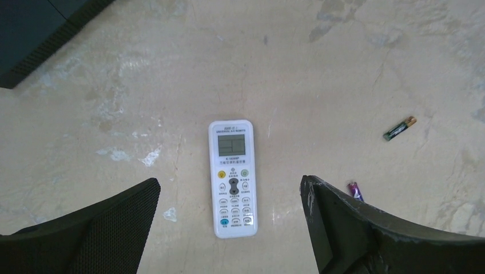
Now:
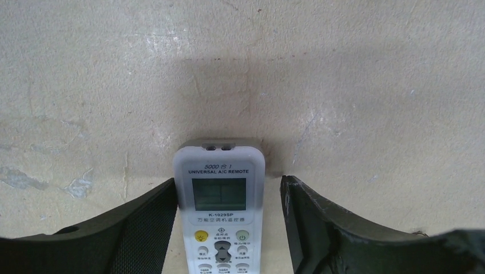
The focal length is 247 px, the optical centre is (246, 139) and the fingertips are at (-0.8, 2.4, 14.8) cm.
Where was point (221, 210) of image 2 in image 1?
[232, 155]
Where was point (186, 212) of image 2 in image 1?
[214, 157]
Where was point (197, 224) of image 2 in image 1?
[219, 166]
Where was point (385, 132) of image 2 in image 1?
[311, 117]
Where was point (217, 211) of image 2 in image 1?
[230, 156]
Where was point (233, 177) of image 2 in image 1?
[238, 134]
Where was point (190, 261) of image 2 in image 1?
[214, 197]
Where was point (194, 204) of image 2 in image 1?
[218, 152]
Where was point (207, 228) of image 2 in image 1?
[225, 169]
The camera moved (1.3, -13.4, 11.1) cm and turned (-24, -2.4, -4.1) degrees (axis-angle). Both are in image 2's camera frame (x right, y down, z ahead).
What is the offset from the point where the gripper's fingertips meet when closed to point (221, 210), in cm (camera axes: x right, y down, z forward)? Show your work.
In image 1: (232, 155)
Lens distortion: small
Corrected for the turn = (232, 155) rotated by (24, 2.4, 4.1) degrees = (245, 47)
Parallax in y = 47 - 210 = -163 px
Pixels from centre = 47 - 139 = -92 px
Depth = (focal length · move down - pixels from centre · move ahead) / parallax = (247 · (-13.4) - (-92) · 11.1) / (-163) = (-3309.8 - (-1021.2)) / (-163) = -2288.6 / (-163) = 14.0 cm
Right of the camera = (x - centre x) · depth / focal length = (221 - 246) · 14.0 / 247 = -1.4 cm
Down from the camera = (y - centre y) · depth / focal length = (210 - 139) · 14.0 / 247 = 4.0 cm
Offset = (right, down, depth) - fingertips = (-1.4, 4.0, 14.0) - (-0.8, 2.4, 14.8) = (-0.6, 1.6, -0.8) cm
Would the fingertips close on that exact spot? yes
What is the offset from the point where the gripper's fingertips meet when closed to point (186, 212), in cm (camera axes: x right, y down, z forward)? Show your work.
In image 1: (214, 157)
Lens distortion: small
Corrected for the turn = (214, 157) rotated by (24, 2.4, 4.1) degrees = (226, 48)
Parallax in y = 48 - 212 = -164 px
Pixels from centre = 48 - 139 = -91 px
Depth = (focal length · move down - pixels from centre · move ahead) / parallax = (247 · (-13.4) - (-91) · 11.1) / (-164) = (-3309.8 - (-1010.1)) / (-164) = -2299.7 / (-164) = 14.0 cm
Right of the camera = (x - centre x) · depth / focal length = (186 - 246) · 14.0 / 247 = -3.4 cm
Down from the camera = (y - centre y) · depth / focal length = (212 - 139) · 14.0 / 247 = 4.1 cm
Offset = (right, down, depth) - fingertips = (-3.4, 4.1, 14.0) - (-0.8, 2.4, 14.8) = (-2.6, 1.7, -0.8) cm
Would the fingertips close on that exact spot? maybe
